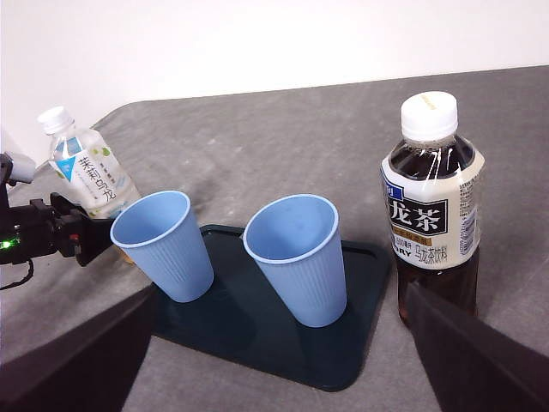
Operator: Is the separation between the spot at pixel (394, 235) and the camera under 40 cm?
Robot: Yes
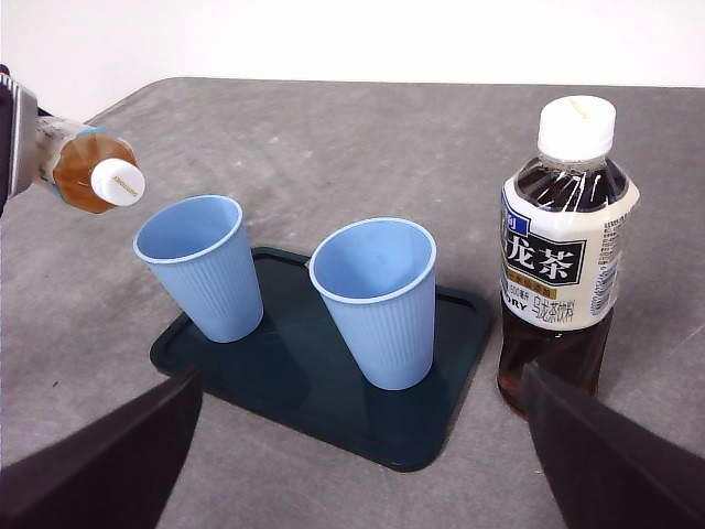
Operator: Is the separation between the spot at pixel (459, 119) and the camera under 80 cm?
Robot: Yes
